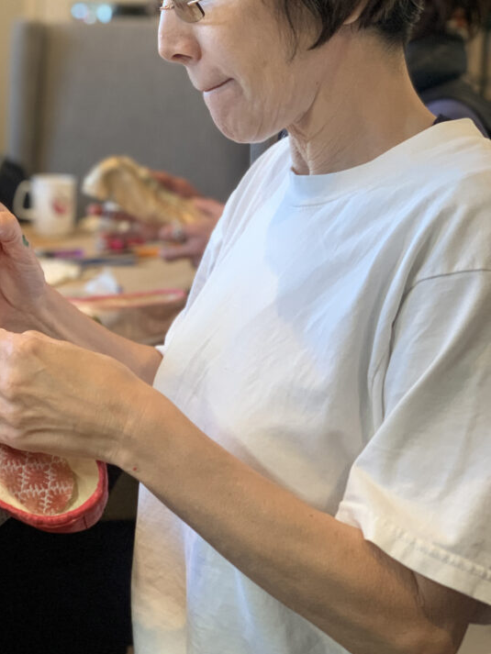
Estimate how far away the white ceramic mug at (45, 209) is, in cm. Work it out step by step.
Opposite edges: (46, 174), (46, 238)
True size: about 13.3 cm
Size in pixels = 238 - 174 = 64 px
Focal length: about 1020 px
Depth = focal length * true size / size in pixels = 1020 * 13.3 / 64 = 212.0 cm
